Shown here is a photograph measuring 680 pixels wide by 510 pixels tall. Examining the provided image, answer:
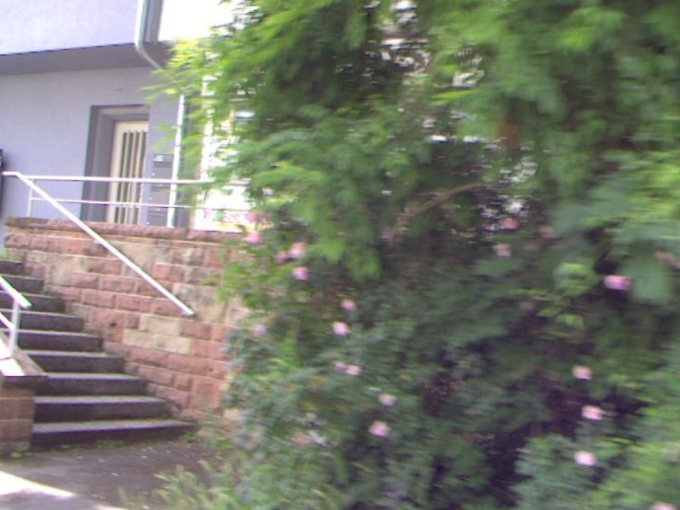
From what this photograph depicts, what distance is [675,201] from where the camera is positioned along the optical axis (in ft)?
9.14

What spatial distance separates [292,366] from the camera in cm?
401

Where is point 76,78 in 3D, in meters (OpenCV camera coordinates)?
(-4.06, -2.60, 14.83)

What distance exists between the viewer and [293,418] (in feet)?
11.6

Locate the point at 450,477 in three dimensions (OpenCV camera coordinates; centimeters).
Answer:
(50, 97, 402)

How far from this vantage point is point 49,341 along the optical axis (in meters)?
8.64

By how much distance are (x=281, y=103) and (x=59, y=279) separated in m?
5.87

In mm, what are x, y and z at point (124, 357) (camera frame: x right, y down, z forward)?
(-2058, 960, 8913)

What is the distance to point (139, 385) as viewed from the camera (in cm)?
861

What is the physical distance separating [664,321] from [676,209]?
1.26ft

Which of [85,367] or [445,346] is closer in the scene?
[445,346]

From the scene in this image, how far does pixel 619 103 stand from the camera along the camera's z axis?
10.1 ft

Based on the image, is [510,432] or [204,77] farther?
[204,77]

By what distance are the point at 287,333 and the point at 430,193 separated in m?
1.12

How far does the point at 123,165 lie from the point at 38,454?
864cm

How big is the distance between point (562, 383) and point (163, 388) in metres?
5.62

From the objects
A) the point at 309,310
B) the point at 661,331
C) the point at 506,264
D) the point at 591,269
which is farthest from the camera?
the point at 309,310

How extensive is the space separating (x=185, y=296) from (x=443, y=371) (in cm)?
444

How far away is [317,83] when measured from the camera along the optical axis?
427 centimetres

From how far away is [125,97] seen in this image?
554 inches

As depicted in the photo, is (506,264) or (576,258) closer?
(576,258)

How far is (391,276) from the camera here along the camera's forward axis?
4218 mm

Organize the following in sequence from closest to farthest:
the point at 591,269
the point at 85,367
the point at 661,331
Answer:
the point at 591,269 → the point at 661,331 → the point at 85,367
